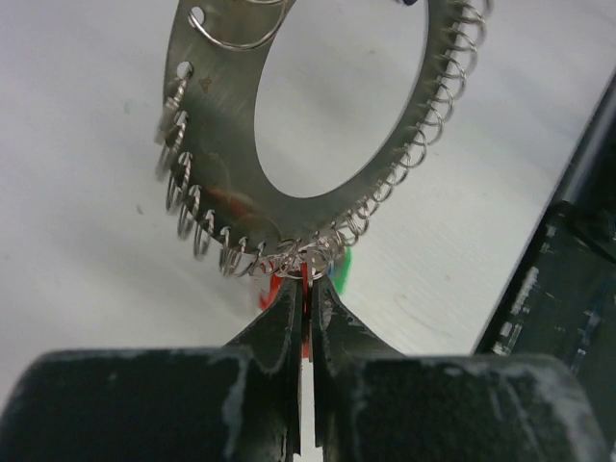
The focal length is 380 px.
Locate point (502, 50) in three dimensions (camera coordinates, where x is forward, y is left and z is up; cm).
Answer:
(37.6, -19.1, 18.2)

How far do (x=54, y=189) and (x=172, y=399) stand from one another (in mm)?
268

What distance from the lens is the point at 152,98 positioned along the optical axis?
0.277 meters

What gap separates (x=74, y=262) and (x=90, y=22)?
18.8 centimetres

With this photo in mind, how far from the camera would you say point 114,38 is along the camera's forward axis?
285 millimetres

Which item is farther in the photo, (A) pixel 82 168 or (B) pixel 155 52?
(B) pixel 155 52

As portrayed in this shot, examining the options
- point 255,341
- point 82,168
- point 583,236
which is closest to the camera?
point 255,341

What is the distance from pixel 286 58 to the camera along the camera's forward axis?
1.032 feet

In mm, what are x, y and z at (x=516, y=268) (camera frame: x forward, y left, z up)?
(303, -165, -31)

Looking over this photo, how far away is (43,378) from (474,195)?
32.6 cm

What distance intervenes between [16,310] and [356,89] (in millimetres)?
289

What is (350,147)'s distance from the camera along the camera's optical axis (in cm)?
30.2

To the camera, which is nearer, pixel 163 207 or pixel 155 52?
pixel 163 207

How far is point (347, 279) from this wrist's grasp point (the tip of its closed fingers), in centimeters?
12.4

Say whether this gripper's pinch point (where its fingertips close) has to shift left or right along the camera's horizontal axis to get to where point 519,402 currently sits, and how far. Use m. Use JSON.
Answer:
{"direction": "right", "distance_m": 0.019}

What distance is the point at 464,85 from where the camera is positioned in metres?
0.344

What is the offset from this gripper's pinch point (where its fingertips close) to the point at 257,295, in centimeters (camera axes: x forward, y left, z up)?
(10.2, 3.5, -2.4)

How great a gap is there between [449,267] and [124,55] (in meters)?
0.297

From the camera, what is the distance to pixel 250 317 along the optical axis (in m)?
0.246

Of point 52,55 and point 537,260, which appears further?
point 537,260

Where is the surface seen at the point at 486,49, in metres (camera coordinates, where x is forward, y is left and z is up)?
(0.371, -0.172, 0.181)

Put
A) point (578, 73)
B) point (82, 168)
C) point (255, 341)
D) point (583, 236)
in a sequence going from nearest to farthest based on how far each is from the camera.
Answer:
point (255, 341), point (82, 168), point (583, 236), point (578, 73)

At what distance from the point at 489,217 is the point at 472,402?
1.025 ft

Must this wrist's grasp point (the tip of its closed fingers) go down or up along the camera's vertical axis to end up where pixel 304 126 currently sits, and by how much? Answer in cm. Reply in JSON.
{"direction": "up", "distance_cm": 10.2}

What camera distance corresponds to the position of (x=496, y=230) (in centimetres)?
31.0

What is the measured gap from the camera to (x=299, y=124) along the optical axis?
298mm

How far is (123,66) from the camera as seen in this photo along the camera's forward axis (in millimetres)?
280
